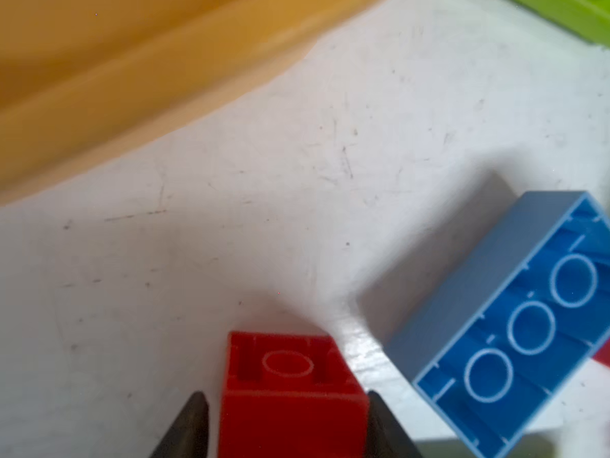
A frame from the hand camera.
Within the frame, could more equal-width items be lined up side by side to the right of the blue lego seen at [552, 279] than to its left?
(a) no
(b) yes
a
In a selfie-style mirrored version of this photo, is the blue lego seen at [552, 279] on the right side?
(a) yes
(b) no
b
